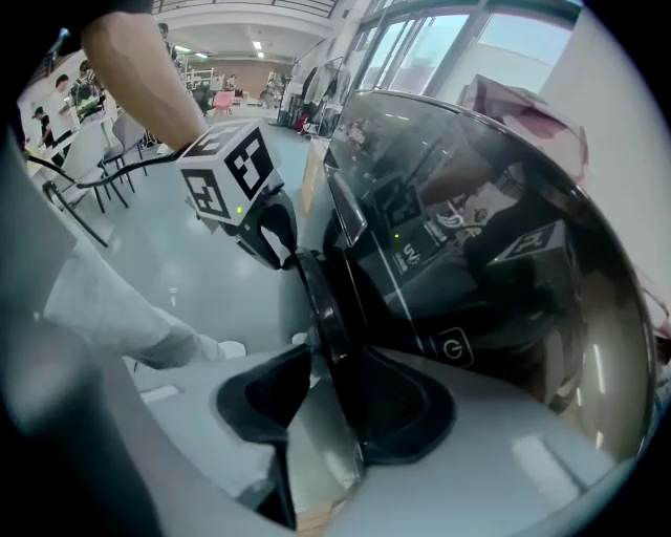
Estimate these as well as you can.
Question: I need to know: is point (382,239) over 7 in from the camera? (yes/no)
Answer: No.

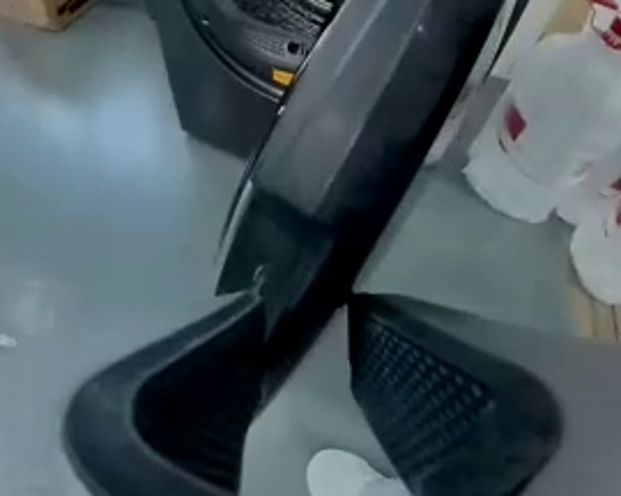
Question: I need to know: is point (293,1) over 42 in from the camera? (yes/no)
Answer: No.

